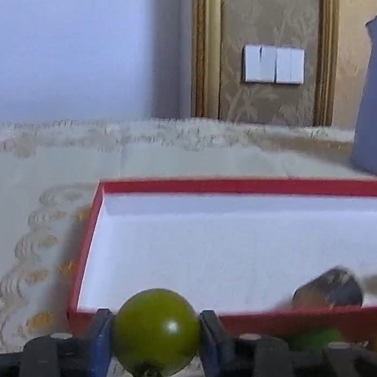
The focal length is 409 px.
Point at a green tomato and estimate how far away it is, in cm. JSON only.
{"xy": [156, 332], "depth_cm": 12.7}
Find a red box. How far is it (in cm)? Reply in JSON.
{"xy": [279, 319], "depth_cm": 20.4}
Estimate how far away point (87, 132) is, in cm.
66.2
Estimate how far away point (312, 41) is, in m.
0.943
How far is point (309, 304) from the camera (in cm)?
22.5
